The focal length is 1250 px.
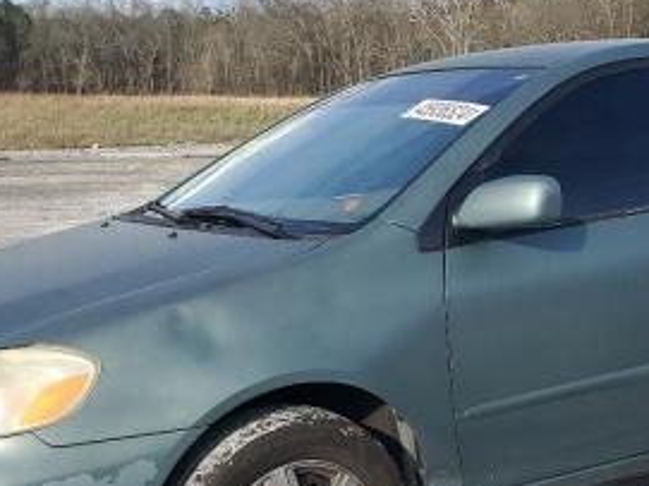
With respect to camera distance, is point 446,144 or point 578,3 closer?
point 446,144

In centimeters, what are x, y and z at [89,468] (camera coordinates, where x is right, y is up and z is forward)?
(-58, -56, 315)

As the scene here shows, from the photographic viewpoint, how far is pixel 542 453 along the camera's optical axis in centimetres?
380

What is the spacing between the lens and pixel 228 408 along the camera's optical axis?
3292 millimetres

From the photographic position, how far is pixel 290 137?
4.69 metres

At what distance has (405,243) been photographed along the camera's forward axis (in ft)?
11.9

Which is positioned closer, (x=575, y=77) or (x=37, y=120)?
(x=575, y=77)

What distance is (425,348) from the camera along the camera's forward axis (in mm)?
3565

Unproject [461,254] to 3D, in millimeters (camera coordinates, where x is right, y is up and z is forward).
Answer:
(400, -34, 3661)

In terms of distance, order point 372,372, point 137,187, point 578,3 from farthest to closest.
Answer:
point 578,3 → point 137,187 → point 372,372

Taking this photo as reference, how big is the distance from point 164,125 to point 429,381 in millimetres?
44962

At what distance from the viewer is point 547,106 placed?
399 centimetres

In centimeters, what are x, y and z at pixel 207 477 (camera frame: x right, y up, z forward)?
(-30, -61, 325)

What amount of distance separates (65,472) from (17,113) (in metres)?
50.8

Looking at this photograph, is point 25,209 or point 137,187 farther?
point 137,187

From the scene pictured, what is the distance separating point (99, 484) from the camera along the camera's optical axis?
3157 mm

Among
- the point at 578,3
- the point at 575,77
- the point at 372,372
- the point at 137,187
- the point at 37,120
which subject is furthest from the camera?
the point at 578,3

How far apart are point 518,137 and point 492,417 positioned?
0.88m

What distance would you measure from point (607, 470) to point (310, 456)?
113 centimetres

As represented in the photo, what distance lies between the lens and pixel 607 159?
4056 millimetres

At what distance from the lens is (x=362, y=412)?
3.64 metres

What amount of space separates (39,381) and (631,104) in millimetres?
2141

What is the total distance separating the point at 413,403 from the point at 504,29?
5702 cm
